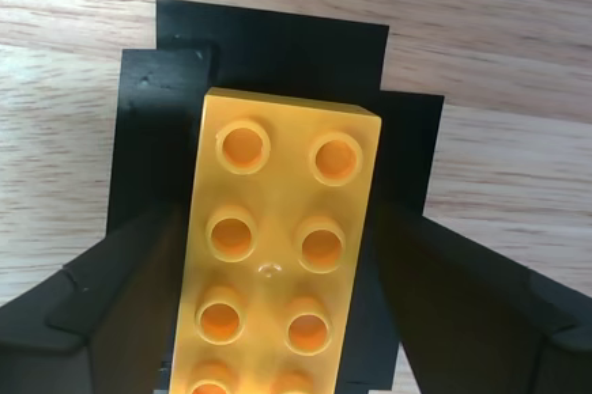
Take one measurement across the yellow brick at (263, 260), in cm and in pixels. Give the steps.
True size ≈ 3.3 cm
Edge pixels: (186, 251), (354, 272)
Size in pixels = √((354 − 186)² + (272 − 251)²) = 169 px
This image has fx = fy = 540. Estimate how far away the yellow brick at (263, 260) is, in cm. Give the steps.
Distance = focal length × true size / size in pixels = 540 × 3.3 / 169 = 10.5 cm
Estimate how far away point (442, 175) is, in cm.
12.2
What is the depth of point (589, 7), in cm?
11.6
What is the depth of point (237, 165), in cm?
9.9
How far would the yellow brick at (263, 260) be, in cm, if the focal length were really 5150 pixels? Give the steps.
Distance = focal length × true size / size in pixels = 5150 × 3.3 / 169 = 100.6 cm
